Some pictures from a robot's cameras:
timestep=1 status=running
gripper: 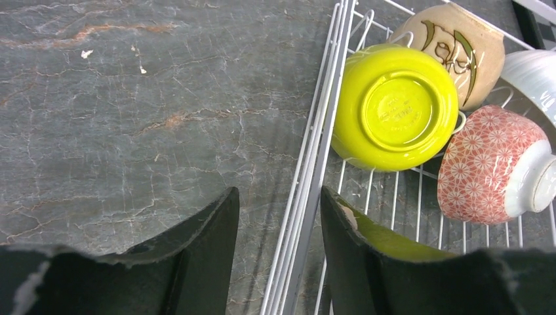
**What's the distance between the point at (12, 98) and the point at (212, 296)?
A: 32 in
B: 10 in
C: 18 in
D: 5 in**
B

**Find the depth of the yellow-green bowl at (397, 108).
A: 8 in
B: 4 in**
A

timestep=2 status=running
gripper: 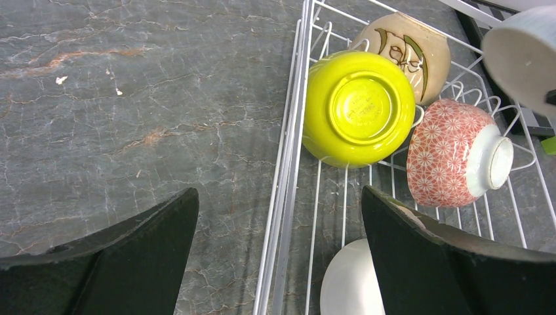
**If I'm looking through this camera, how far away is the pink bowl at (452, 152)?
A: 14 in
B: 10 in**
B

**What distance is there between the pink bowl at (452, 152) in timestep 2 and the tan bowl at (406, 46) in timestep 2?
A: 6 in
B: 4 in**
B

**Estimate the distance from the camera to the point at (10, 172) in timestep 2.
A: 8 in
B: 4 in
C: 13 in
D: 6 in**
A

